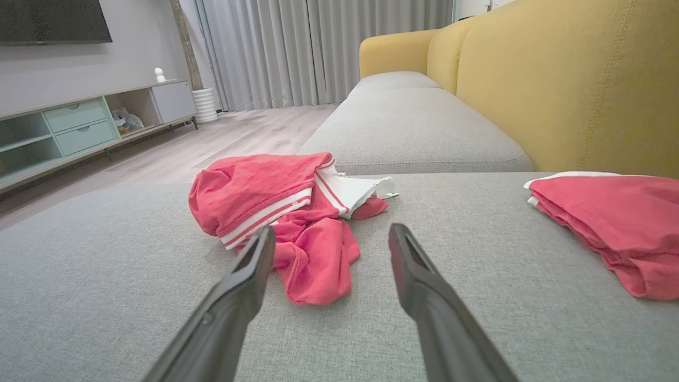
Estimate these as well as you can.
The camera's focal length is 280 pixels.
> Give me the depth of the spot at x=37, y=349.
21.0 centimeters
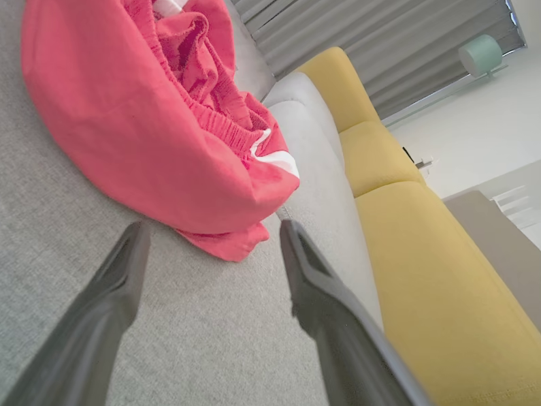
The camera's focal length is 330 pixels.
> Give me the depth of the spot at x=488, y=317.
91.4 centimeters
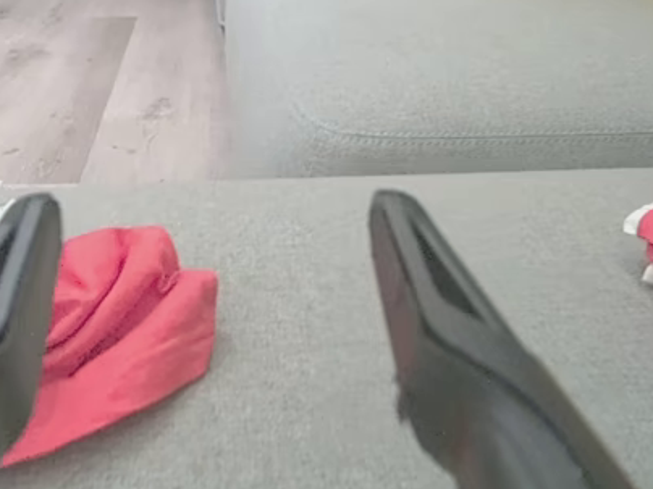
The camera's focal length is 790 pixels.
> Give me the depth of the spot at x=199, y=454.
26.2 centimeters
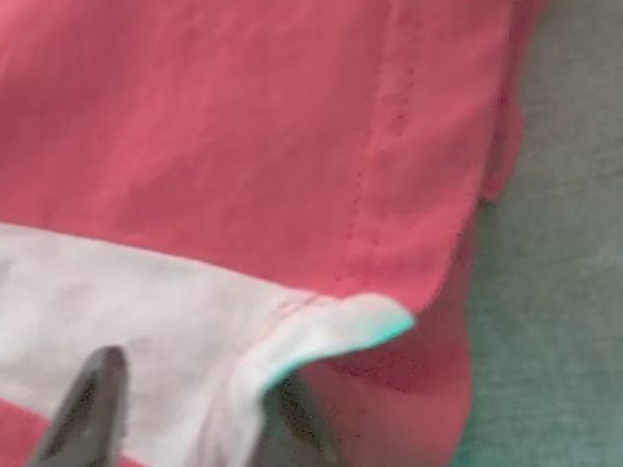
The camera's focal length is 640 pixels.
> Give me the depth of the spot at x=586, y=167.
14.4 centimeters
